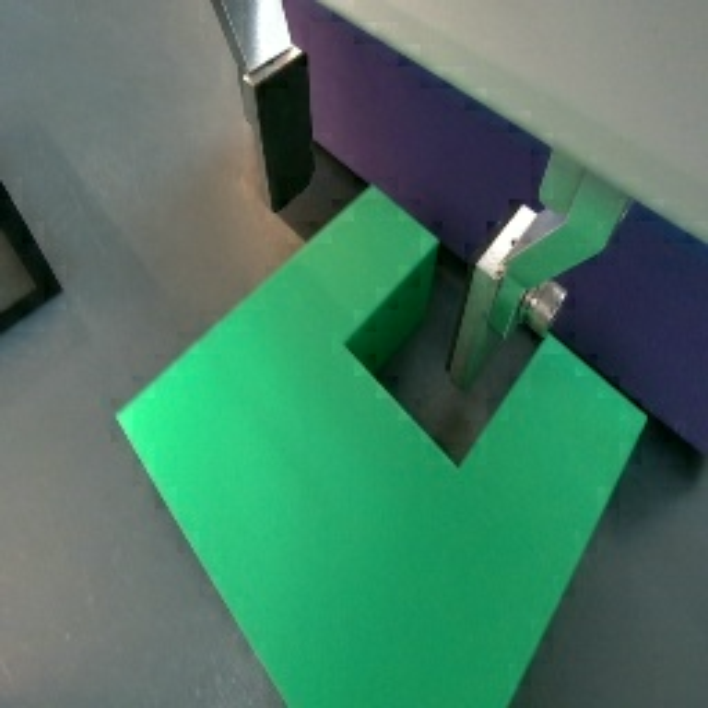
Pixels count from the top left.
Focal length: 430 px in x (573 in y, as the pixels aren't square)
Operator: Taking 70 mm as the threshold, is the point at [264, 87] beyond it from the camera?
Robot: yep
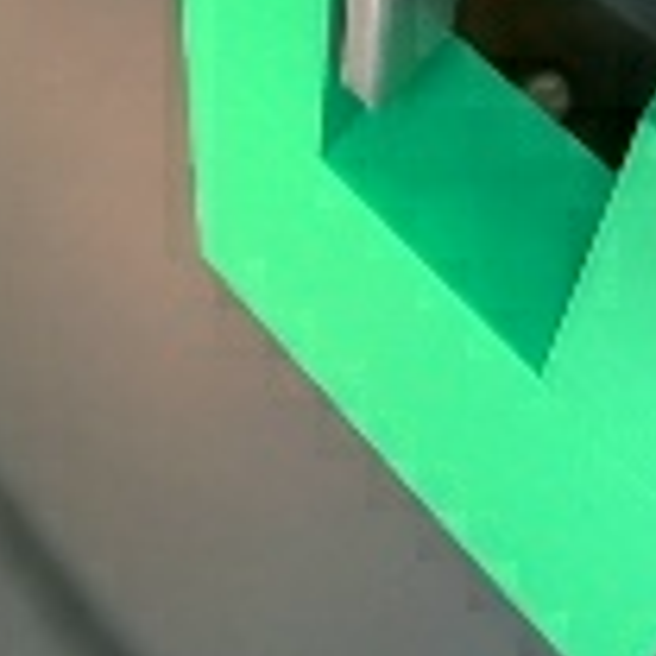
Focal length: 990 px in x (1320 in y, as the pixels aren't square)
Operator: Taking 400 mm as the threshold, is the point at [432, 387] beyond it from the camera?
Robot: nope
